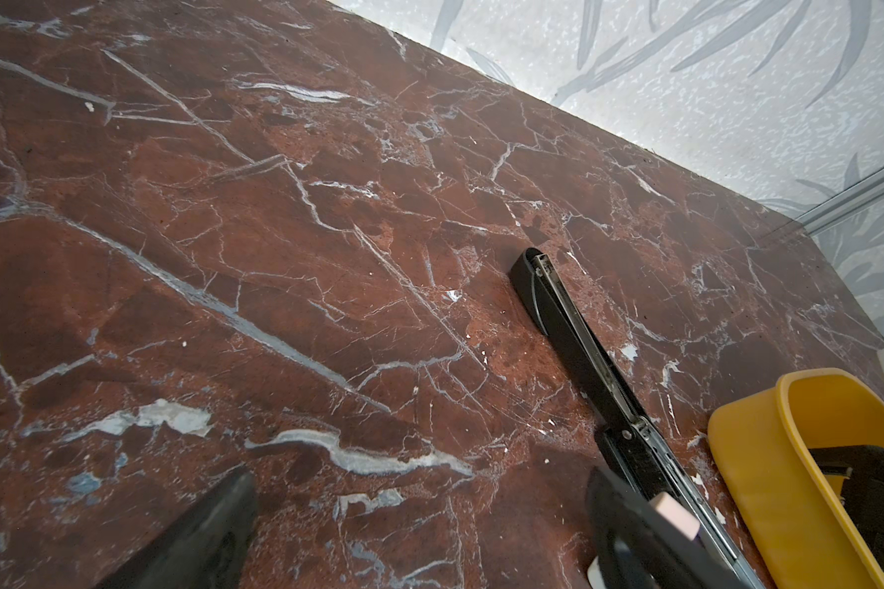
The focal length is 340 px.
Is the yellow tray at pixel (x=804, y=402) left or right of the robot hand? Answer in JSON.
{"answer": "right"}
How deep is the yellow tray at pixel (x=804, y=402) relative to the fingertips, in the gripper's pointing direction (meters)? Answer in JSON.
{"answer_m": 0.168}
